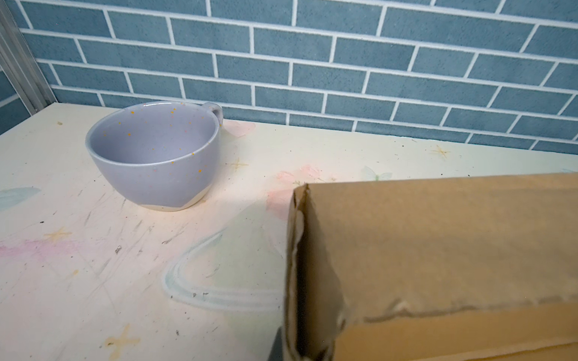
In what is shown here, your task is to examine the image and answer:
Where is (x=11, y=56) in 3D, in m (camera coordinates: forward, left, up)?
(0.415, 0.433, 0.183)

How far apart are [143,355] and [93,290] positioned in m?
0.072

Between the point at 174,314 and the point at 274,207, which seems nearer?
the point at 174,314

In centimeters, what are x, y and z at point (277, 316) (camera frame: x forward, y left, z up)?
(20.7, 0.9, -10.5)

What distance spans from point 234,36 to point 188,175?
0.247 metres

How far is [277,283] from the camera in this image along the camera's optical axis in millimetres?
228

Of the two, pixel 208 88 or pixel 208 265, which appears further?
pixel 208 88

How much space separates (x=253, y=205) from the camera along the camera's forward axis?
293 millimetres

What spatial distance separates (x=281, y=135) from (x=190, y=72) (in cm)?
18.9

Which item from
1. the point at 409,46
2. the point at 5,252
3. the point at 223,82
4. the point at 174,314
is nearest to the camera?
the point at 174,314

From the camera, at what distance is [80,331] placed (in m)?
0.191

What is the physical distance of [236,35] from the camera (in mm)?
396

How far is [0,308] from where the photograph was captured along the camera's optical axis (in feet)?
0.652

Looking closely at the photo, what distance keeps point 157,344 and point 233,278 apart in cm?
6.9

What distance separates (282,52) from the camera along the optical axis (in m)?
0.406

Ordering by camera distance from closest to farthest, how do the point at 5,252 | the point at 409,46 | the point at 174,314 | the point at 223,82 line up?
the point at 174,314 < the point at 5,252 < the point at 409,46 < the point at 223,82

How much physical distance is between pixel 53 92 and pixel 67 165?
25.3 centimetres

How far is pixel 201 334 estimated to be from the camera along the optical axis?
0.194 m

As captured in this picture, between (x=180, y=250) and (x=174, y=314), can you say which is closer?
(x=174, y=314)

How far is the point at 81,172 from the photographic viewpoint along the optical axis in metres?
0.311

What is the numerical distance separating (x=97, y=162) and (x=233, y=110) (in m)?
0.270

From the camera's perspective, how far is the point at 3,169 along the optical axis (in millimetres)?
307

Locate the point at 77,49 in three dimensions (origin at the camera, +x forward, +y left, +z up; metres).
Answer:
(0.427, 0.341, 0.199)
